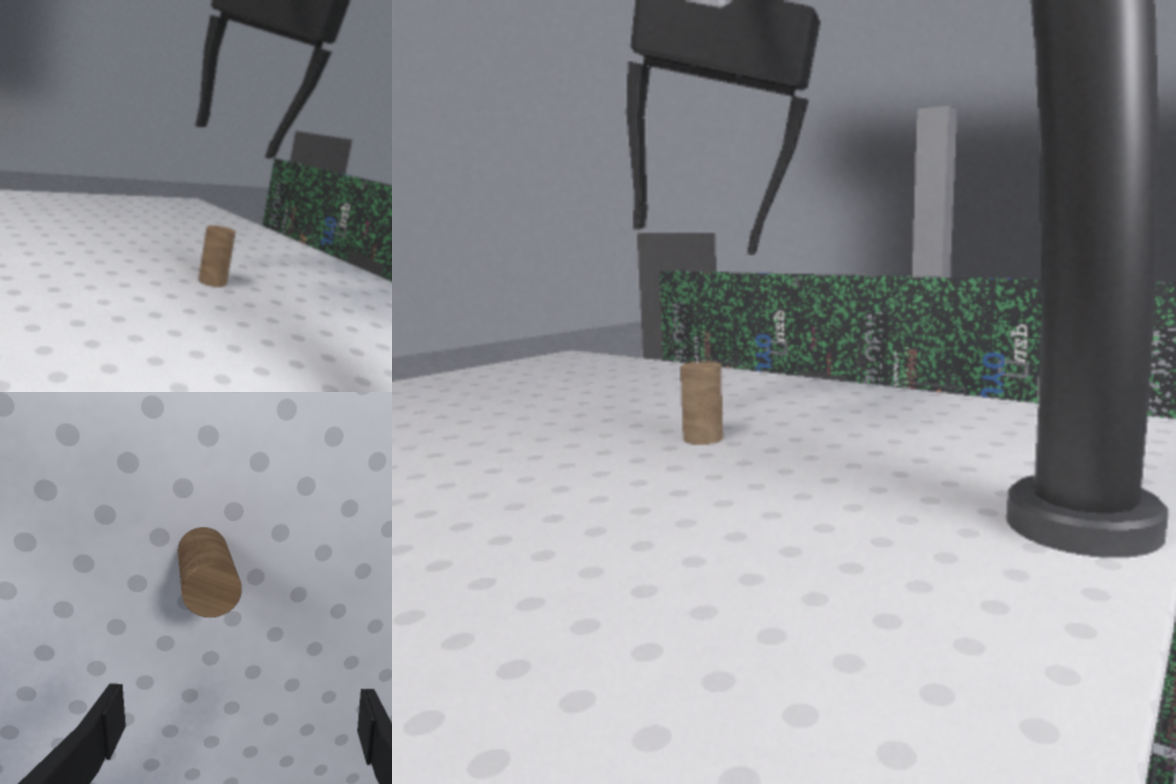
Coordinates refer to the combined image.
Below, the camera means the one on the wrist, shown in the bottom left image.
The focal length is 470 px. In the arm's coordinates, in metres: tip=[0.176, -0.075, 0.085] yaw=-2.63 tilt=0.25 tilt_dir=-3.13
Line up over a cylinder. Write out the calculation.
Cylinder: at (208, 573)
Going straight down, the gripper lands at: (213, 588)
Gap right in the picture ≈ -0.003 m
Gap up in the picture ≈ 0.010 m
Picture right, in the arm's axes = (cos(yaw), sin(yaw)) = (cos(-2.63), sin(-2.63)) = (-0.872, -0.490)
Picture up, in the arm's axes = (-sin(yaw), cos(yaw)) = (0.490, -0.872)
Move = gap right * picture right + gap up * picture up = -0.003 * (-0.872, -0.490) + 0.010 * (0.490, -0.872) = (0.008, -0.007) m
Goal = tip + move = (0.176, -0.075) + (0.008, -0.007) = (0.184, -0.082) m
Length of the move = sqrt(0.008^2 + (-0.007)^2) = 0.011 m
Lined up to begin with (within 0.02 m)? 0.011 < 0.02, so yes
